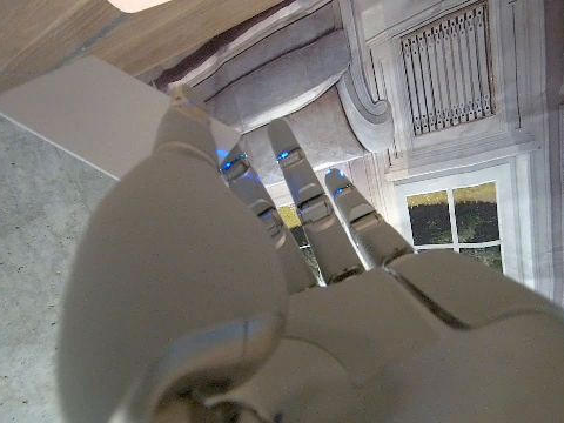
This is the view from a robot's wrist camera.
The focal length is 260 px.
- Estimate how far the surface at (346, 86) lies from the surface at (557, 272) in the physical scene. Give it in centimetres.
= 56.3
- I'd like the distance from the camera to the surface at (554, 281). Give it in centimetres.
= 57.0
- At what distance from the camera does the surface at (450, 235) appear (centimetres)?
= 62.3
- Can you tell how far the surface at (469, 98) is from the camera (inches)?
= 21.1
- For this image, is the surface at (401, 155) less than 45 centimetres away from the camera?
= no
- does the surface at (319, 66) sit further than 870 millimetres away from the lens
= no
